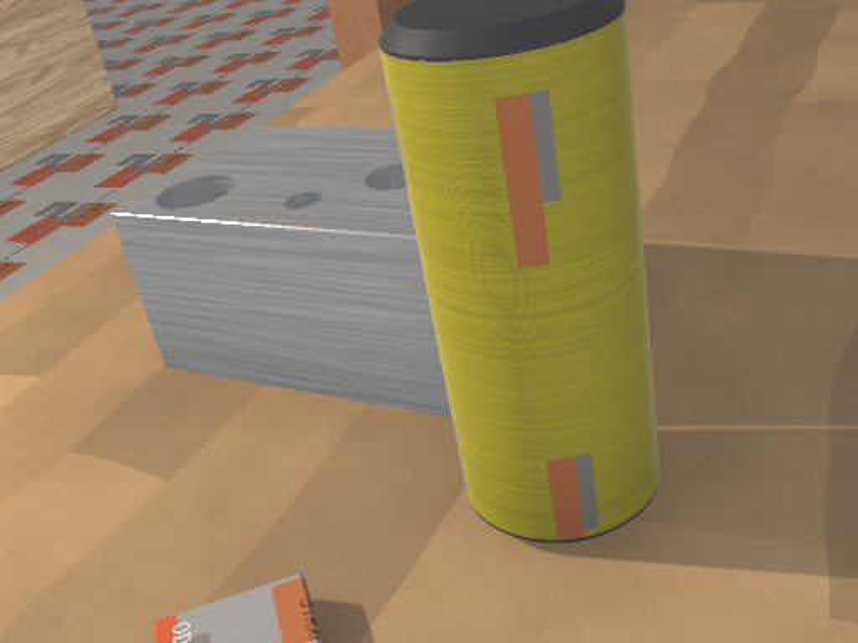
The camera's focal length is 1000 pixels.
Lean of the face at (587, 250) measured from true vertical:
0 degrees
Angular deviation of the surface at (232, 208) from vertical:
90 degrees
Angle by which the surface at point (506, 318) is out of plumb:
0 degrees
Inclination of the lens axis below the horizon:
29 degrees
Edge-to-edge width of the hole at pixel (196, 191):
3 cm
